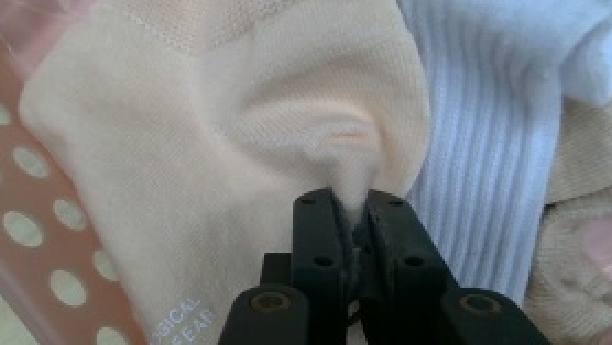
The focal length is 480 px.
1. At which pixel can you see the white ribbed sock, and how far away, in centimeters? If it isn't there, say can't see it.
(492, 130), 9.7 centimetres
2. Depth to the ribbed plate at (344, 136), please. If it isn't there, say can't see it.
can't see it
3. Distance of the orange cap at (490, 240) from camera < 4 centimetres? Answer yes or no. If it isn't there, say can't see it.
can't see it
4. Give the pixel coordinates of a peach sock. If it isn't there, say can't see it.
(216, 152)
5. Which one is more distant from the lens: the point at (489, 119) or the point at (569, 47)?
The point at (489, 119).
